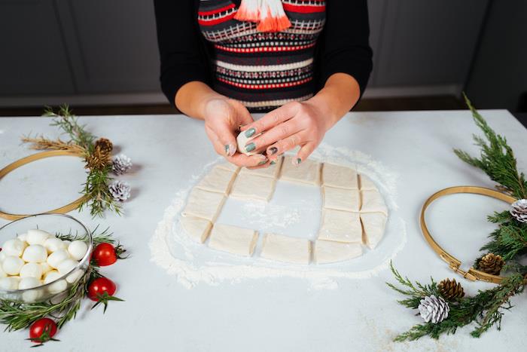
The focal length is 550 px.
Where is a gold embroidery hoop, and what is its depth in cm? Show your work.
Position in the image: (443, 252)
Edge pixels: (459, 186), (464, 277)
Apparent size = sqrt((464 - 459)^2 + (277 - 186)^2) = 91 px
True size ≈ 11.9 cm
Distance from the camera = focal length * true size / apparent size = 550 * 11.9 / 91 = 71.9 cm
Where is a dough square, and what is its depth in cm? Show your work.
Position in the image: (233, 240)
Edge pixels: (210, 236), (255, 243)
Apparent size = sqrt((255 - 210)^2 + (243 - 236)^2) = 46 px
True size ≈ 6.4 cm
Distance from the camera = focal length * true size / apparent size = 550 * 6.4 / 46 = 76.5 cm
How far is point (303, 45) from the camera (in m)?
1.03
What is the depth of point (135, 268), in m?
0.73
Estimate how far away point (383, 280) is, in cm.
71.4
